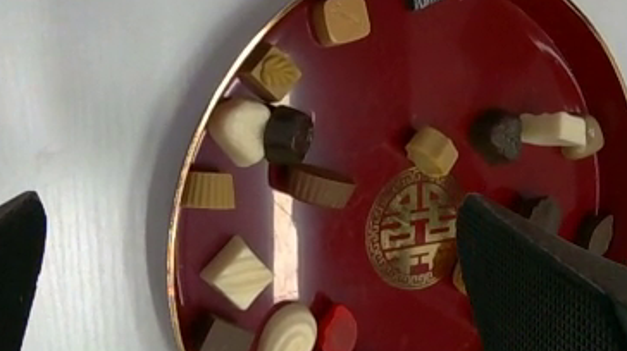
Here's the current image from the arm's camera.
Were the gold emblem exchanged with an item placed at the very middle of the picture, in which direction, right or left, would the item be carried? right
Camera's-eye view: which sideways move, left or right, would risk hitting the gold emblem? right
